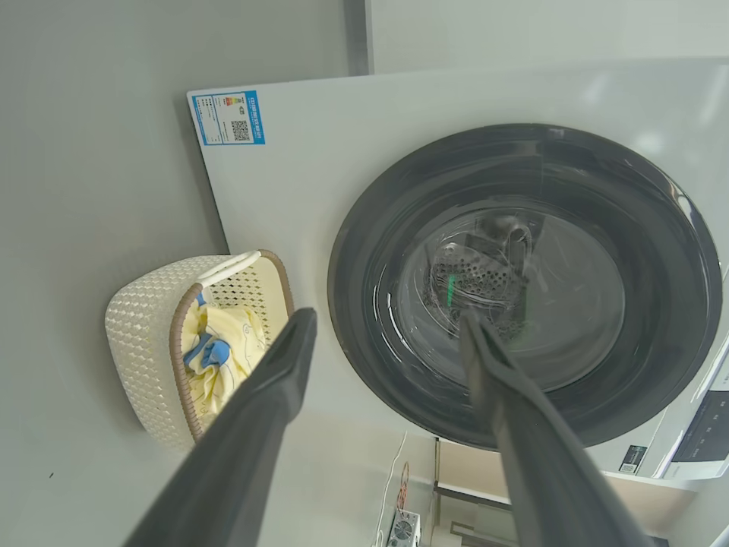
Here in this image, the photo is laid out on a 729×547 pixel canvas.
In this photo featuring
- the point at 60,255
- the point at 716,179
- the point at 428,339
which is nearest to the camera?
the point at 716,179

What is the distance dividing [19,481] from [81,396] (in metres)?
0.100

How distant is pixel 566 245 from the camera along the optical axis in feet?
1.469

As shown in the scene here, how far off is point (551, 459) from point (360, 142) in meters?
0.427

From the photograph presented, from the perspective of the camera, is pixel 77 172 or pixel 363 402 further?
pixel 363 402

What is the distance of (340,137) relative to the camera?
1.467 feet

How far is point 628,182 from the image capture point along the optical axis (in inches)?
14.05

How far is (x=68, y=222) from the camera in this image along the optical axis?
0.436 m

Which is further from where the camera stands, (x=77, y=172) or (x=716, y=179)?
(x=77, y=172)

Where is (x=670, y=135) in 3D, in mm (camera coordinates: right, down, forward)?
(301, -136, 342)

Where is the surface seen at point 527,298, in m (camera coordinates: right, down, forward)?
(0.229, 0.036, 0.519)

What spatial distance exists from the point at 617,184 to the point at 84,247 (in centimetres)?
60.2

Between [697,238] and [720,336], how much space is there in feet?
0.510

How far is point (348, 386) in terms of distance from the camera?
669 millimetres

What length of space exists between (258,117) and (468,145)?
0.851 feet

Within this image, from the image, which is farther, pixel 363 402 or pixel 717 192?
pixel 363 402

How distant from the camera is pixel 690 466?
1.783ft

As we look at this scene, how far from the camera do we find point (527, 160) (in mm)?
384

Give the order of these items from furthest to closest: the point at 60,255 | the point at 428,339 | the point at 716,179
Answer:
the point at 428,339, the point at 60,255, the point at 716,179

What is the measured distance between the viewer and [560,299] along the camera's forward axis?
0.494m

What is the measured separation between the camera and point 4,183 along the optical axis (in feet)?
1.217

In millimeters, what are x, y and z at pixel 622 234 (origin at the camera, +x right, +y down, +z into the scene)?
(283, -43, 394)

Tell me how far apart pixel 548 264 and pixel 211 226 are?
51.9 centimetres
